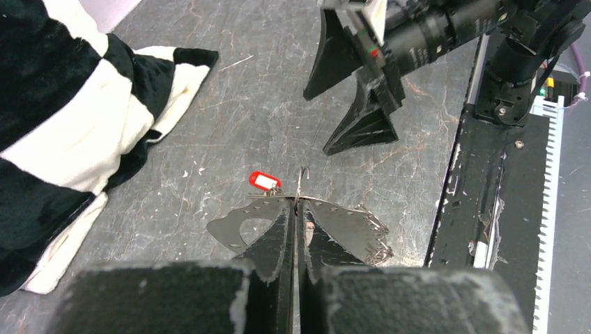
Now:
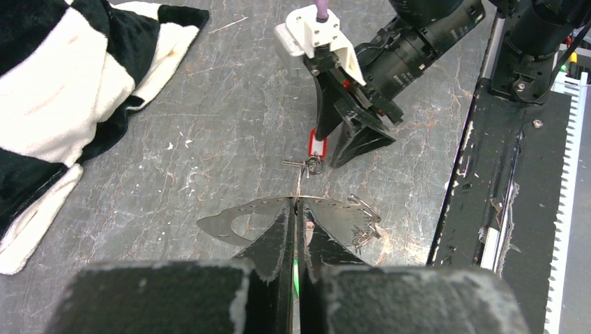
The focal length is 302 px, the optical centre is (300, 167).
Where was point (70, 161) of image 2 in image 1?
[97, 189]
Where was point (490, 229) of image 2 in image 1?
[479, 243]
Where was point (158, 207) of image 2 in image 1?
[175, 229]
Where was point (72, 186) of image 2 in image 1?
[98, 213]
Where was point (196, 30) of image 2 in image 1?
[207, 69]
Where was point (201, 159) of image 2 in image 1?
[213, 185]
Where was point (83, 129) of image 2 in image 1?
[110, 161]
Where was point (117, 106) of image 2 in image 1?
[138, 139]
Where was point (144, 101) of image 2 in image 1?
[162, 134]
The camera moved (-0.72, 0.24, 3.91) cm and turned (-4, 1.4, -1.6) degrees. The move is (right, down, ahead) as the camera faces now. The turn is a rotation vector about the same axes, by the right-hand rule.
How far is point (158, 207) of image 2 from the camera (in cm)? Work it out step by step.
Same point in image 1: (175, 229)
Lens distortion: small
Without the rotation = (175, 229) rotated by (4, -1.4, 1.6) degrees = (166, 204)
Shift in x = 166 − 158 = 8 px, too small to triangulate
Depth ≈ 37.1 cm
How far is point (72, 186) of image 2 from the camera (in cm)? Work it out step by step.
Same point in image 1: (98, 213)
Lens distortion: small
Without the rotation = (98, 213) rotated by (4, -1.4, 1.6) degrees = (88, 186)
Shift in x = 88 − 72 = 16 px
Pixels from centre = 88 − 300 = -212 px
Depth = (focal length × move right − pixels from centre × move ahead) / shift = (302 × (-0.72) − (-212) × 3.91) / 16 = (-217.44 − (-828.92)) / 16 = 611.48 / 16 = 38.2 cm
